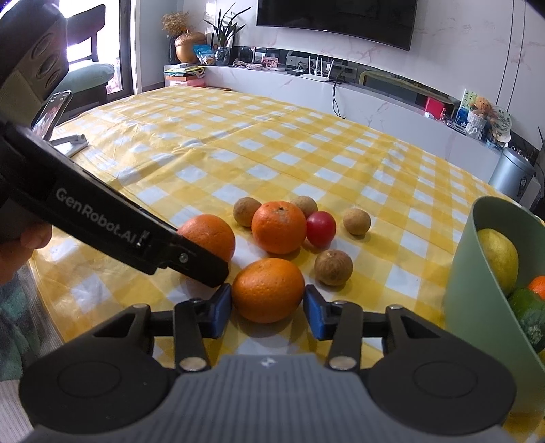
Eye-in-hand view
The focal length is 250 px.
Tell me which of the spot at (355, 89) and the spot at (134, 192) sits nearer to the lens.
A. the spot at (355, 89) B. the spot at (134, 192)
B

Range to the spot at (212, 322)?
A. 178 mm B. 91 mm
B

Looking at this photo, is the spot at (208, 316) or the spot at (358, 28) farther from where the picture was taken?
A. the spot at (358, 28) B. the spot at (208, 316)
A

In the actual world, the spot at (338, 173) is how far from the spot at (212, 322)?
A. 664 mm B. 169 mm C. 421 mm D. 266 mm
D

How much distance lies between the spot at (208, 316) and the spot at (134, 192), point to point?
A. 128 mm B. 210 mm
B

